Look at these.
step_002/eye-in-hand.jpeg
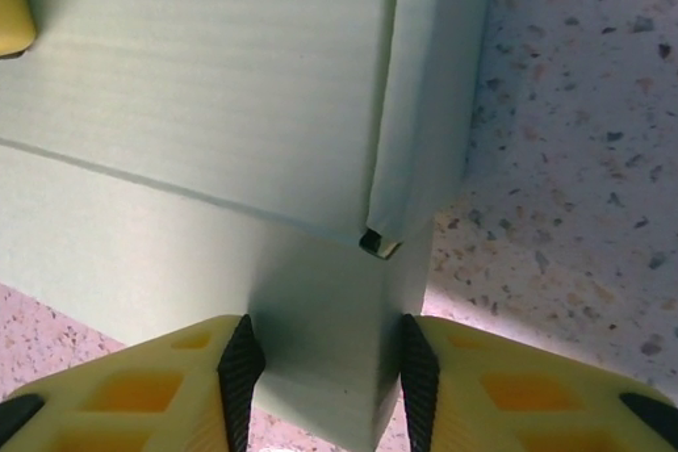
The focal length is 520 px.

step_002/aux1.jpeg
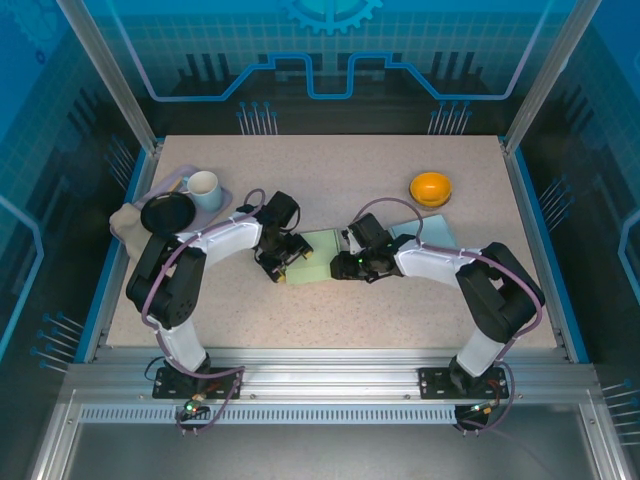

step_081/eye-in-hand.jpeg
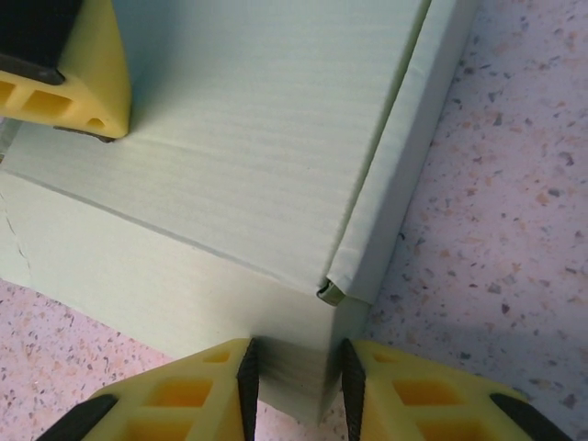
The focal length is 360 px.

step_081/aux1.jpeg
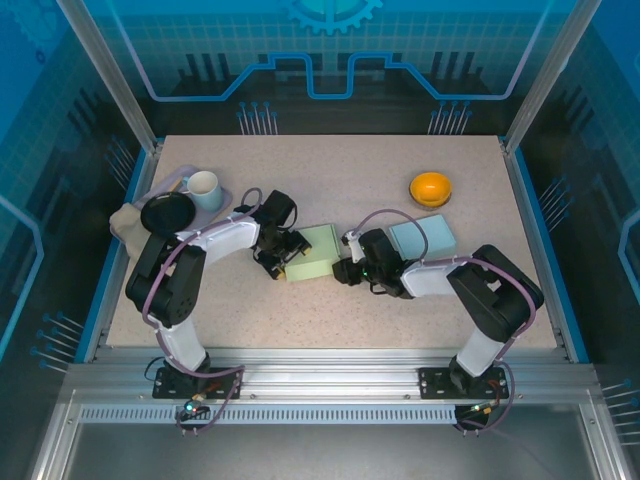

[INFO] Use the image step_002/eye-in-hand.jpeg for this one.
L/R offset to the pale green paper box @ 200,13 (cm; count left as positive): +2.2
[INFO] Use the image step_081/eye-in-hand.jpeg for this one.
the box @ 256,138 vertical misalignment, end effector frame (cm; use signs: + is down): -5.0
